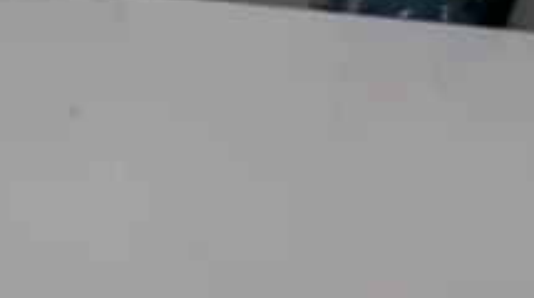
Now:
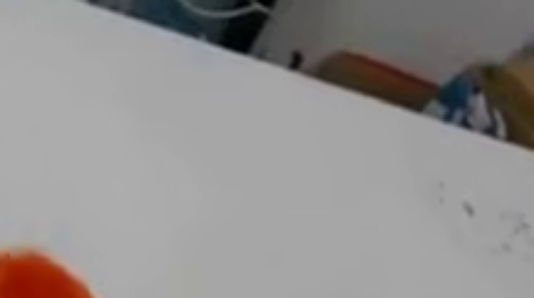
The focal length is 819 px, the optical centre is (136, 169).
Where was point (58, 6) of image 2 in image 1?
[423, 39]
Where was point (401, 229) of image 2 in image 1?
out of view
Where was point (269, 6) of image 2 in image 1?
out of view
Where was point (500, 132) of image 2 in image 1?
out of view
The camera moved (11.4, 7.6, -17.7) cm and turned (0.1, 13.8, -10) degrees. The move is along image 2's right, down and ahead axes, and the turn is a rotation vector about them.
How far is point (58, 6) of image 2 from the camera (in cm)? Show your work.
In image 1: (423, 39)
Lens distortion: small
Without the rotation = (423, 39) rotated by (-0.1, -13.8, 10) degrees = (233, 80)
Shift in x = 233 - 58 = 175 px
Pixels from centre = 233 - 136 = 97 px
Depth = (focal length * move right - pixels from centre * move ahead) / shift = (819 * 11.4 - 97 * (-17.7)) / 175 = (9336.6 - (-1716.9)) / 175 = 11053.5 / 175 = 63.2 cm
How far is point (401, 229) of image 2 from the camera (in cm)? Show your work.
In image 1: out of view, so can't triangulate
Depth by eye: about 56.8 cm
